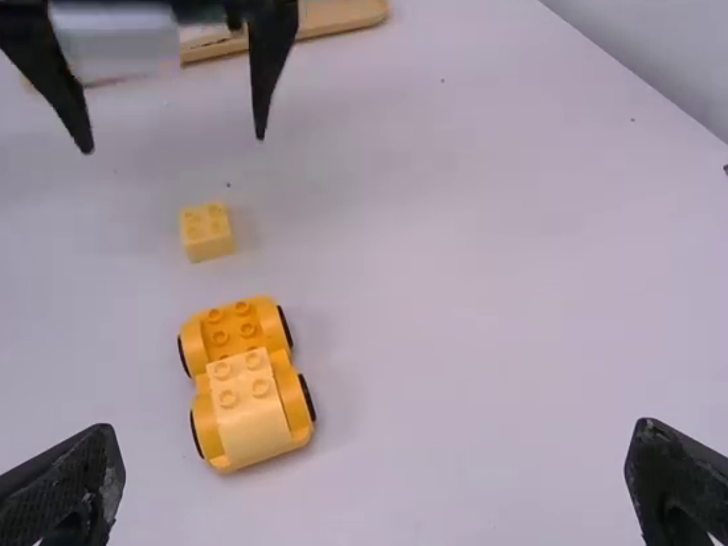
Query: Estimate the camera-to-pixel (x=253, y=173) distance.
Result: 0.41 m.
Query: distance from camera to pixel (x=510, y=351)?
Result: 0.31 m.
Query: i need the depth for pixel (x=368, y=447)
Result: 0.28 m.
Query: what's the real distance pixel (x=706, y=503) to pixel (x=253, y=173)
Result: 0.38 m.
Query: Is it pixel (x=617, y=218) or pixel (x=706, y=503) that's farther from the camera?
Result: Pixel (x=617, y=218).
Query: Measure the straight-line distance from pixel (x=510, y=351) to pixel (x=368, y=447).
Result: 0.10 m.
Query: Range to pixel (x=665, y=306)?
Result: 0.33 m.
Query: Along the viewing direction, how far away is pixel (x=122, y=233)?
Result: 0.38 m.
